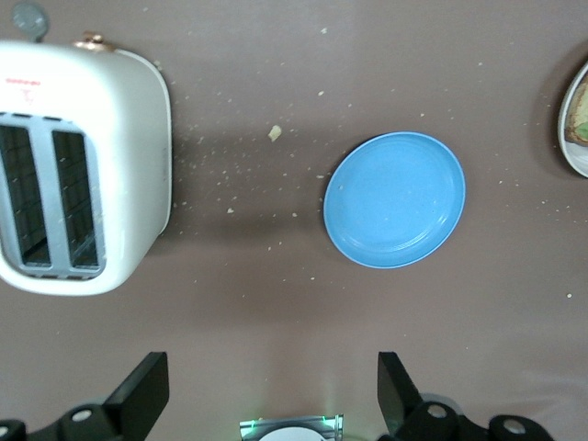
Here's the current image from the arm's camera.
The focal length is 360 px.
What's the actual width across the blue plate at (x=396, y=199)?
19.9 cm
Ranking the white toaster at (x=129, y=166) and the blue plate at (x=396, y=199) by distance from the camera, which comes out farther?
The blue plate
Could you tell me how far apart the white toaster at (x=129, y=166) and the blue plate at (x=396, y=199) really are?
34.8 cm
